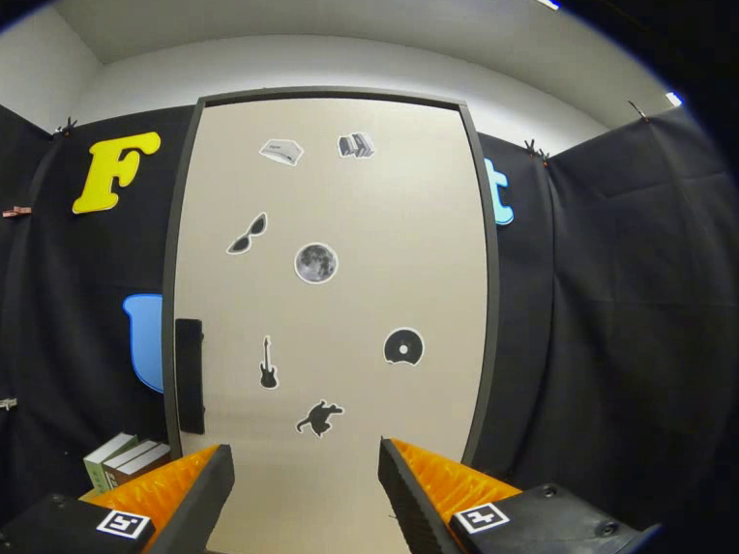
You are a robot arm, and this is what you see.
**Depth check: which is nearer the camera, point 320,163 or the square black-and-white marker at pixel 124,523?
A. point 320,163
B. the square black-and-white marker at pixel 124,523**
B

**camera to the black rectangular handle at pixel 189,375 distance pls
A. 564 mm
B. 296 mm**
B

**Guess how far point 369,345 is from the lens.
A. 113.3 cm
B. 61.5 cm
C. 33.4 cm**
C

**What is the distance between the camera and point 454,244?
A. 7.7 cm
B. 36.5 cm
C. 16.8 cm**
B

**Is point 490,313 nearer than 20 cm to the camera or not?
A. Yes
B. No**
B

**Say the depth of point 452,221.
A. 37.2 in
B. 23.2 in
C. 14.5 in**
C

